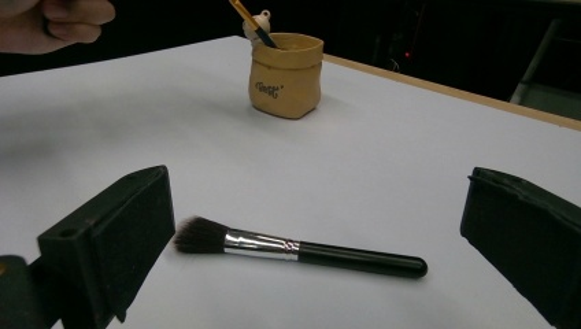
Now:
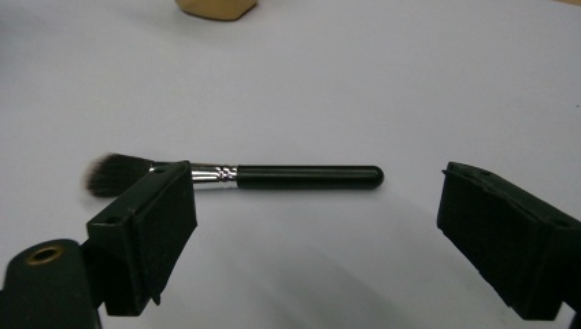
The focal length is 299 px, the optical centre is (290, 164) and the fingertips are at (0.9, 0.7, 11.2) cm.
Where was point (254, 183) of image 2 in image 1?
[312, 259]
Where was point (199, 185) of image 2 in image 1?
[265, 254]
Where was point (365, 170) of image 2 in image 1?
[411, 260]
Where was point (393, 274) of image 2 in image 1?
out of view
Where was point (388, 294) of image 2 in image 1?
out of view
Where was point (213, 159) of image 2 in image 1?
[279, 233]
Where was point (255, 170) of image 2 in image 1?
[315, 248]
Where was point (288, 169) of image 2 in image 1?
[343, 250]
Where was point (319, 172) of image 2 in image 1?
[370, 256]
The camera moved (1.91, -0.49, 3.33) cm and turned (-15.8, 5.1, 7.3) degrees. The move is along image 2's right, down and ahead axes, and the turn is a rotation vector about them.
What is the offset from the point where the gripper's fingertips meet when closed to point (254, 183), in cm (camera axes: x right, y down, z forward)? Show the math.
Match in image 1: (312, 259)
Lens distortion: small
Corrected for the turn = (312, 259) rotated by (15.8, -5.1, -7.3) degrees = (291, 172)
Disparity in x = 291 − 254 = 37 px
Pixels from centre = 291 − 290 = 1 px
Depth = (focal length × move right − pixels from centre × move ahead) ÷ disparity = (299 × 1.91 − 1 × 3.33) ÷ 37 = (571.09 − 3.33) ÷ 37 = 567.76 ÷ 37 = 15.3 cm
Right of the camera = (x − centre x) × depth ÷ focal length = (254 − 290) × 15.3 ÷ 299 = -1.8 cm
Down from the camera = (y − centre y) × depth ÷ focal length = (183 − 164) × 15.3 ÷ 299 = 1.0 cm
Offset = (right, down, depth) − fingertips = (-1.8, 1.0, 15.3) − (0.9, 0.7, 11.2) = (-2.7, 0.3, 4.1) cm
Between the fingers? no
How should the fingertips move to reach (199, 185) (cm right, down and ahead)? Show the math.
Match in image 1: (265, 254)
Lens distortion: small
Corrected for the turn = (265, 254) rotated by (15.8, -5.1, -7.3) degrees = (246, 174)
Disparity in x = 246 − 199 = 47 px
Pixels from centre = 246 − 290 = -44 px
Depth = (focal length × move right − pixels from centre × move ahead) ÷ disparity = (299 × 1.91 − (-44) × 3.33) ÷ 47 = (571.09 − (-146.52)) ÷ 47 = 717.61 ÷ 47 = 15.3 cm
Right of the camera = (x − centre x) × depth ÷ focal length = (199 − 290) × 15.3 ÷ 299 = -4.7 cm
Down from the camera = (y − centre y) × depth ÷ focal length = (185 − 164) × 15.3 ÷ 299 = 1.1 cm
Offset = (right, down, depth) − fingertips = (-4.7, 1.1, 15.3) − (0.9, 0.7, 11.2) = (-5.6, 0.4, 4.1) cm
Between the fingers? no
